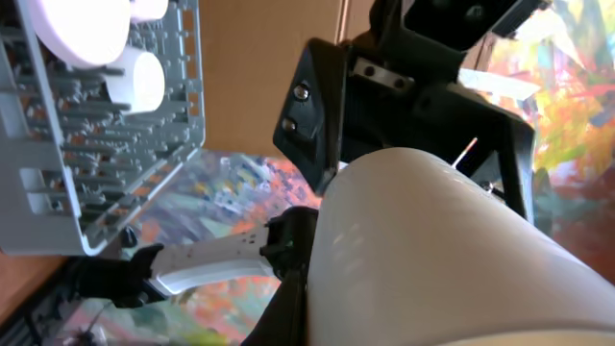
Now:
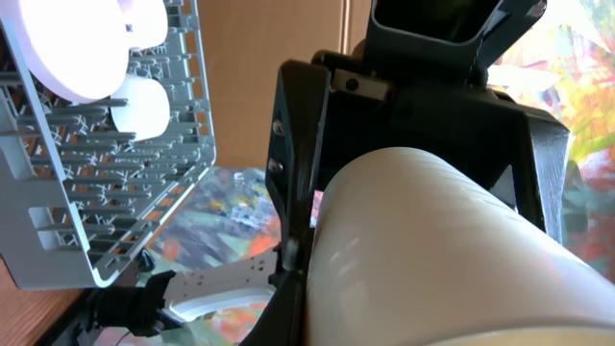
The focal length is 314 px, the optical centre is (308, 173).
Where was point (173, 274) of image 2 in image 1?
[161, 247]
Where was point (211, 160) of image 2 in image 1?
[200, 142]
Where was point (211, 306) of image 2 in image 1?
[199, 278]
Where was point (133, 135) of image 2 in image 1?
[127, 106]
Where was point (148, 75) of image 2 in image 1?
[144, 49]
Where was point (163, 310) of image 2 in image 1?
[150, 281]
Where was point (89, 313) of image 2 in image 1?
[71, 283]
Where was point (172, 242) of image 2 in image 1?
[151, 224]
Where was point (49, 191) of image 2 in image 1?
[43, 153]
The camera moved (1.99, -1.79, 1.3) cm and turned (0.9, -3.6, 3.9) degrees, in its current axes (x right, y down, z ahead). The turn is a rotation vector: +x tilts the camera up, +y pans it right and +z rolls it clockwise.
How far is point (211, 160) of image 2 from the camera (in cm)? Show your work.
Same point in image 1: (200, 142)
Lens distortion: small
With the camera's turn undone = (200, 142) rotated by (-0.9, 3.6, -3.9) degrees = (220, 154)
Disparity in x = 220 - 211 = 9 px, too small to triangulate
Estimated depth ≈ 82.0 cm
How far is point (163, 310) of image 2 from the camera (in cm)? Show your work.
Same point in image 1: (150, 281)
Lens distortion: small
With the camera's turn undone = (150, 281) rotated by (-0.9, 3.6, -3.9) degrees = (181, 293)
Disparity in x = 181 - 163 = 18 px
Pixels from centre = 181 - 308 = -127 px
Depth = (focal length * move right - pixels from centre * move ahead) / disparity = (314 * 1.99 - (-127) * 1.3) / 18 = (624.86 - (-165.1)) / 18 = 789.96 / 18 = 43.9 cm
